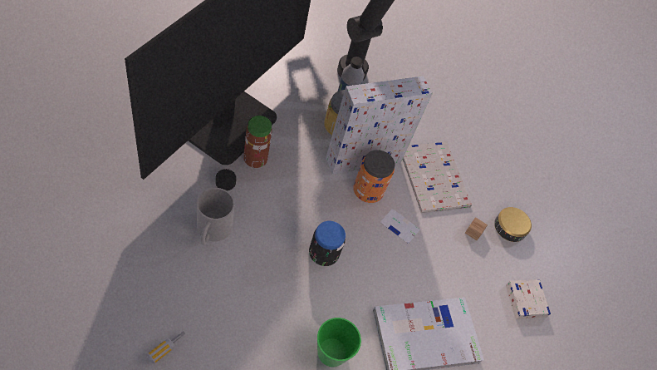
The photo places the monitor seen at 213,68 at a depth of 1.39 m.
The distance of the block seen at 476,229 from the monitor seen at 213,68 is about 0.73 m.
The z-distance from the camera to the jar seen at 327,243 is 1.40 m.
